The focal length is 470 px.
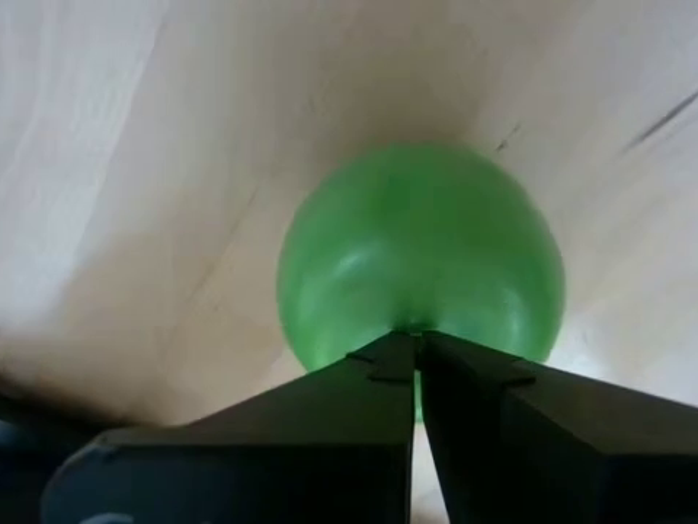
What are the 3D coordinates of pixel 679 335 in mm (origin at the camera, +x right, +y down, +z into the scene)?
(159, 35, 218)

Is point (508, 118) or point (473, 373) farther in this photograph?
point (508, 118)

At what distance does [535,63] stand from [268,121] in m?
0.09

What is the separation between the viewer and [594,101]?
0.479ft

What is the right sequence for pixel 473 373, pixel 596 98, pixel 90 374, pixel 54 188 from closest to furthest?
1. pixel 473 373
2. pixel 596 98
3. pixel 54 188
4. pixel 90 374

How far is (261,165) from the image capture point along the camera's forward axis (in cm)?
16.7

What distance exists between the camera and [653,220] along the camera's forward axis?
174 mm

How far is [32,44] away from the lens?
14.3 cm

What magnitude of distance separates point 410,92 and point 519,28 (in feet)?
0.12

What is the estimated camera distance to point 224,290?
21.0cm

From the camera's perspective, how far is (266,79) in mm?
147

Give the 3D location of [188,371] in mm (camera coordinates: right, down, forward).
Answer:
(-85, 58, 252)

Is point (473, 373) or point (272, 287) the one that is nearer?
point (473, 373)

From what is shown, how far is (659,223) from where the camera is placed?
0.575ft

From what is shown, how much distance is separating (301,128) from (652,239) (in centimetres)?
14.2

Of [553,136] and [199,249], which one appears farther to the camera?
[199,249]

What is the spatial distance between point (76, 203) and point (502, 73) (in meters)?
0.16

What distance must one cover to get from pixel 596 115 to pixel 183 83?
0.433 feet

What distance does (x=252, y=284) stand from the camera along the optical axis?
207 millimetres

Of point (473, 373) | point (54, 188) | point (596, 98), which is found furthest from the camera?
point (54, 188)

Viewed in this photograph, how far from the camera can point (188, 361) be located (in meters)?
0.25

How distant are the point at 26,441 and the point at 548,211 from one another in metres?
0.27

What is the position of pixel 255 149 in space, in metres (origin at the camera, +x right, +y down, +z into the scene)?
(-0.032, -0.039, 0.163)
